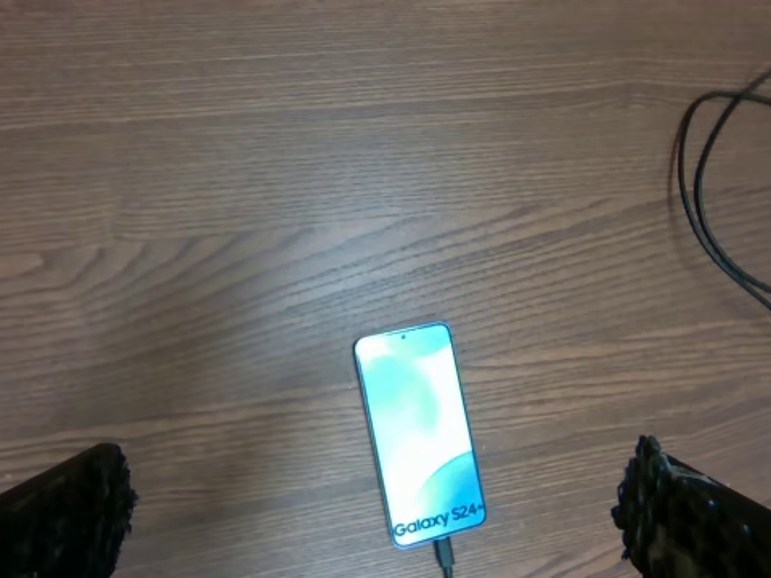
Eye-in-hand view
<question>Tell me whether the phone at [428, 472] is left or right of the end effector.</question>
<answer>right</answer>
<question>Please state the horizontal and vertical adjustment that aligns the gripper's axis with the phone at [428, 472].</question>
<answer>right by 32 millimetres, then down by 223 millimetres</answer>
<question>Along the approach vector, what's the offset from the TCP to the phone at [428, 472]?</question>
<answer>about 220 millimetres</answer>
